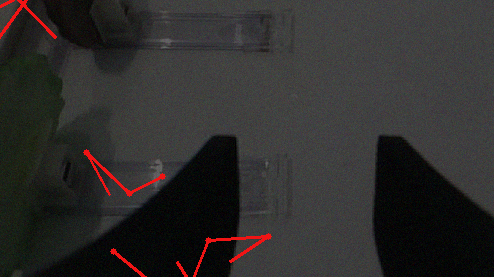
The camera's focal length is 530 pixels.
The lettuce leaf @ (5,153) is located 20.8cm from the end effector's fingertips.
